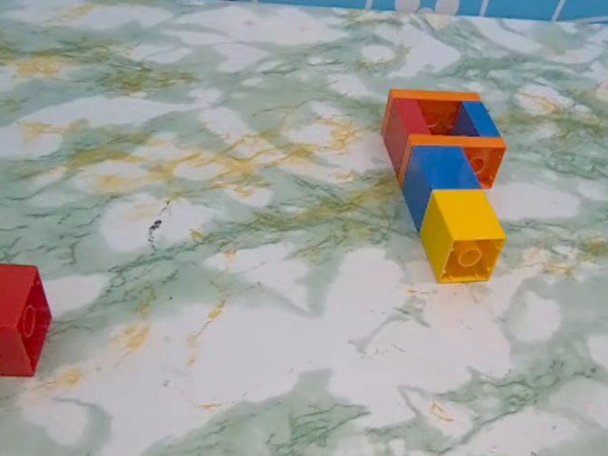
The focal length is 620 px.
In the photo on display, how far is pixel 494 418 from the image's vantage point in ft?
0.915

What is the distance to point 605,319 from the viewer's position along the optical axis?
334 mm

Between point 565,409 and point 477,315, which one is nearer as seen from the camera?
point 565,409

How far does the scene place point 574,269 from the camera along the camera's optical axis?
362mm

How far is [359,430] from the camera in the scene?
26.8 cm

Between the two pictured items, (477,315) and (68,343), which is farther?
(477,315)

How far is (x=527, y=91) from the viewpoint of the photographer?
1.680 feet

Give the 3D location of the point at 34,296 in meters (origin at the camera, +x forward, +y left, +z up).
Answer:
(0.275, 0.114, -0.029)

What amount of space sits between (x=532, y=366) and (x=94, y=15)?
0.402m

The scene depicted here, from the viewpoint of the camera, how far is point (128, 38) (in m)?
0.490

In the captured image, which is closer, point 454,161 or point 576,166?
point 454,161

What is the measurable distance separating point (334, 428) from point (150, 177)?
0.610 feet

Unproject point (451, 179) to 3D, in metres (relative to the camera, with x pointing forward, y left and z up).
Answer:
(0.360, -0.088, 0.025)

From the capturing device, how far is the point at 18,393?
268mm

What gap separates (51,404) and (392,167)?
0.246 m

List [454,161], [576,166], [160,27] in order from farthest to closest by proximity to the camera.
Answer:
1. [160,27]
2. [576,166]
3. [454,161]

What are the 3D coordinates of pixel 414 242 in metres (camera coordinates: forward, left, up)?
(0.363, -0.068, -0.009)

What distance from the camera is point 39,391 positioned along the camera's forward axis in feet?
0.883

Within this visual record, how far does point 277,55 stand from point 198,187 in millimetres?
163

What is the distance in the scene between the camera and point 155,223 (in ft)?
1.152

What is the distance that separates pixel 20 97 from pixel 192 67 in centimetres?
11.5

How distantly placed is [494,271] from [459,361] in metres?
0.073

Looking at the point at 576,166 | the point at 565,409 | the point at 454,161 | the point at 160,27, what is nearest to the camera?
the point at 565,409
